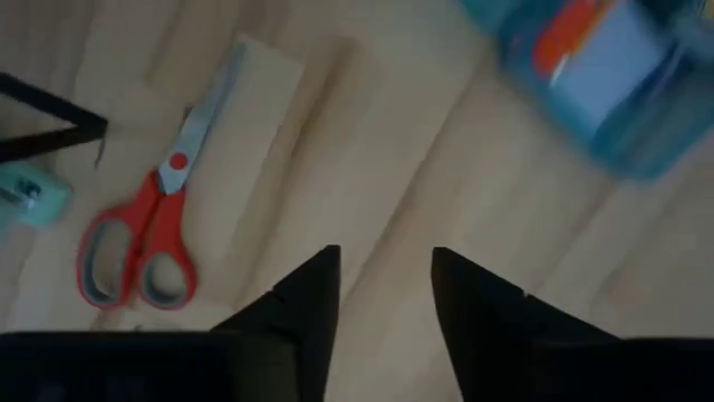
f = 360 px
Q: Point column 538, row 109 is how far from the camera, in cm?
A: roughly 23.8 centimetres
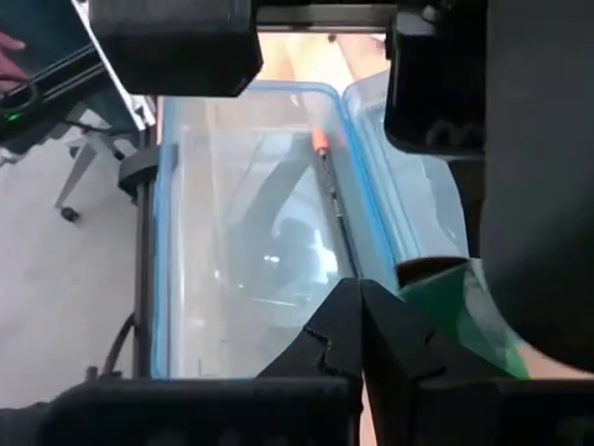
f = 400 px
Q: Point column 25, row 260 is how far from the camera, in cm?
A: roughly 178.6 centimetres
